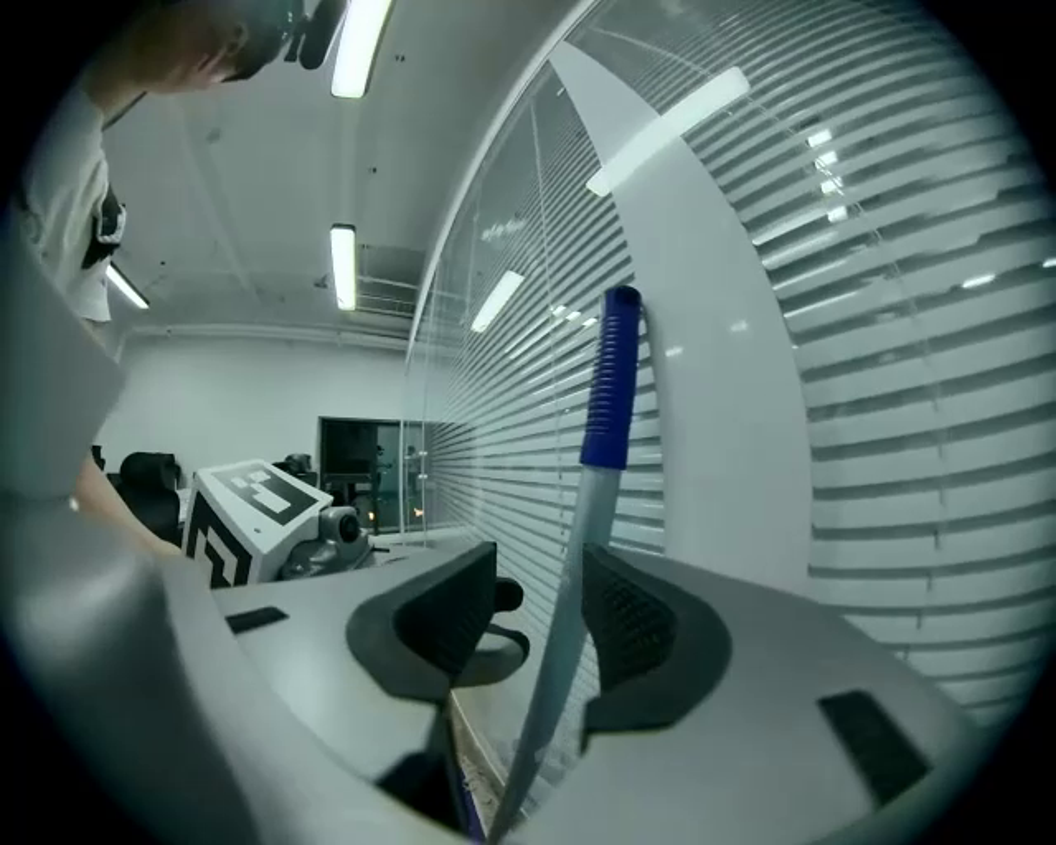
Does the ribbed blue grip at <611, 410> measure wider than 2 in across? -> No
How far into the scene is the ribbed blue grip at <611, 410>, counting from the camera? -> Around 14.1 cm
